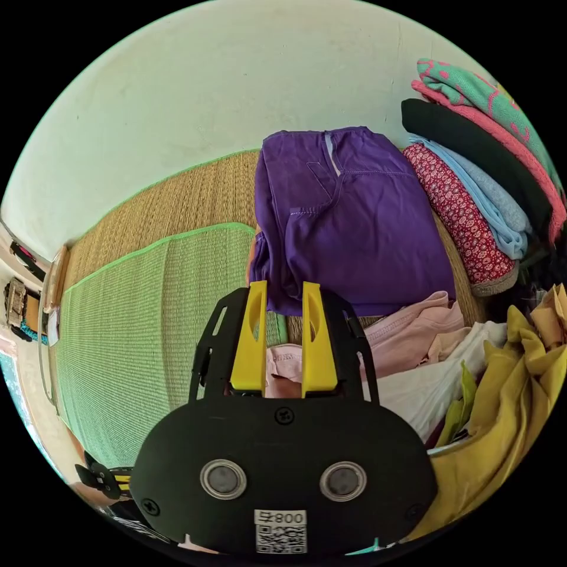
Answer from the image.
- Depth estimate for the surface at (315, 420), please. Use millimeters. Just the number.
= 43
